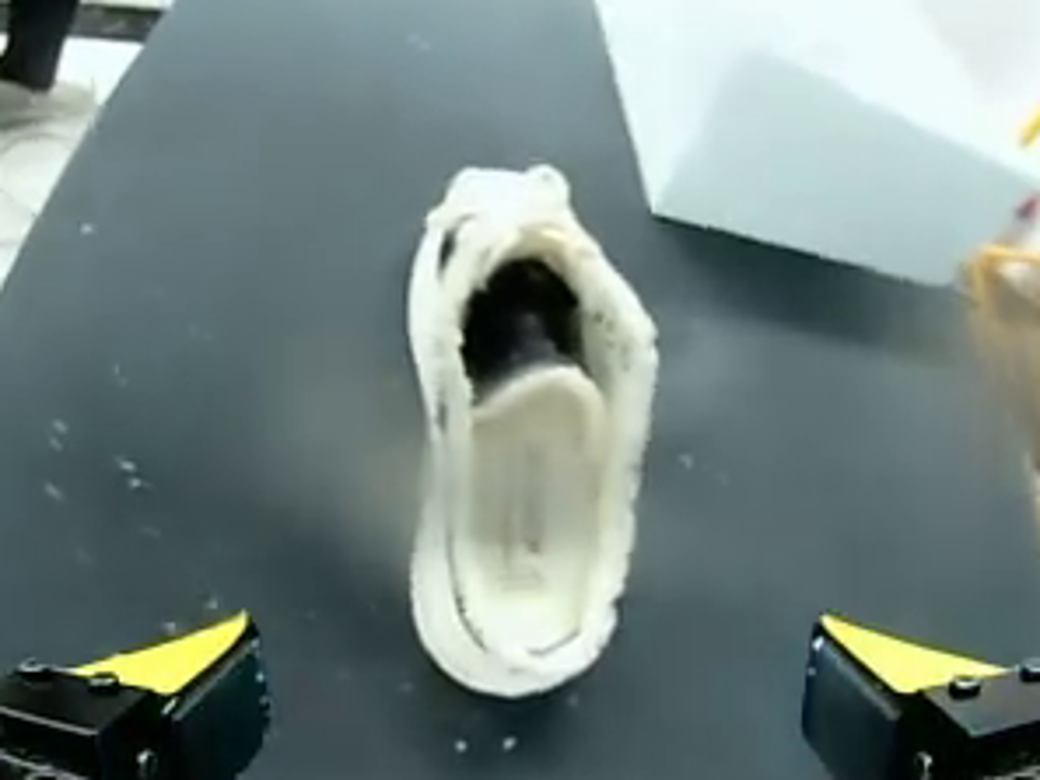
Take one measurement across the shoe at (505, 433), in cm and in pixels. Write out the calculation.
Real size ≈ 8.8 cm
Opposite edges: (426, 434), (650, 432)
Apparent size = √((650 - 426)² + (434 - 432)²) = 224 px
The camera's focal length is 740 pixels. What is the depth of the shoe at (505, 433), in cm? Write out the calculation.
Depth = focal length · real size / apparent size = 740 · 8.8 / 224 = 29.1 cm
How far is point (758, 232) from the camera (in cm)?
51.4
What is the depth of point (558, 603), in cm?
28.4
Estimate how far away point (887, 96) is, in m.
0.428
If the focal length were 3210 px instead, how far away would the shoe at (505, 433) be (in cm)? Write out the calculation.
Depth = focal length · real size / apparent size = 3210 · 8.8 / 224 = 126.1 cm
